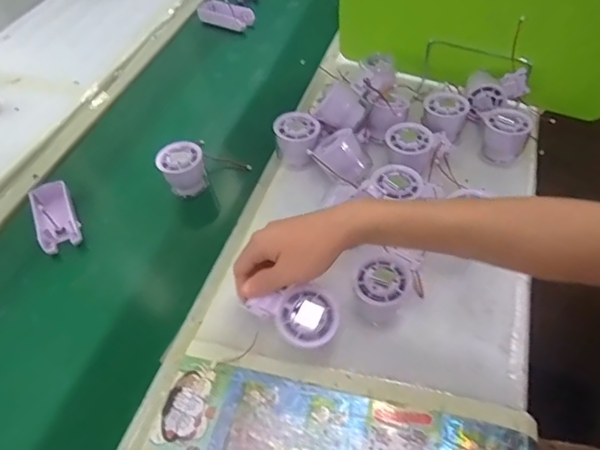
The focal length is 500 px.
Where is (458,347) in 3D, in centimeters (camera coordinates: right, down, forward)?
(15.8, 12.1, 49.5)

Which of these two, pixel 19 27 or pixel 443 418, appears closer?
pixel 443 418

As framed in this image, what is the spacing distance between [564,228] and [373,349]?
21.9cm

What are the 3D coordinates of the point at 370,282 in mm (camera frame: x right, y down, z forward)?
(69, 56, 488)

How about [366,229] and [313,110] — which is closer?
[366,229]

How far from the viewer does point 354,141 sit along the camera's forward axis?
616 mm

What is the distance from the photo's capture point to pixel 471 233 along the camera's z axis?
1.275 ft

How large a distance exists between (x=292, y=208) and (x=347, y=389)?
0.232 metres

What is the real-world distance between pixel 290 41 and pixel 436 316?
597mm

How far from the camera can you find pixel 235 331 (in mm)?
510

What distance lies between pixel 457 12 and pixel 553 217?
0.410 meters

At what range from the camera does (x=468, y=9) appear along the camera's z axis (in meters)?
0.656

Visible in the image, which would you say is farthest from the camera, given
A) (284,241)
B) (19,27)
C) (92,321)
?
(19,27)

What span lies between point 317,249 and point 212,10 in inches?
27.63

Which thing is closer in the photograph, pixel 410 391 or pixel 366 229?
pixel 366 229

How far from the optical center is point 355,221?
1.371ft

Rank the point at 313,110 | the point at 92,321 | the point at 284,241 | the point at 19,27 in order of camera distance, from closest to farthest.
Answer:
the point at 284,241
the point at 92,321
the point at 313,110
the point at 19,27

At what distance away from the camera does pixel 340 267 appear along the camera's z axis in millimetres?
540

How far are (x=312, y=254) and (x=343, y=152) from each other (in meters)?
0.218

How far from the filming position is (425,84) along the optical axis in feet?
2.468

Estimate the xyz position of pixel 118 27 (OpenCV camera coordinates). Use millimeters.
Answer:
(-405, -443, 1123)

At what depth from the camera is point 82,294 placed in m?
0.585

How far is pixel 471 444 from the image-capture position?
1.425ft
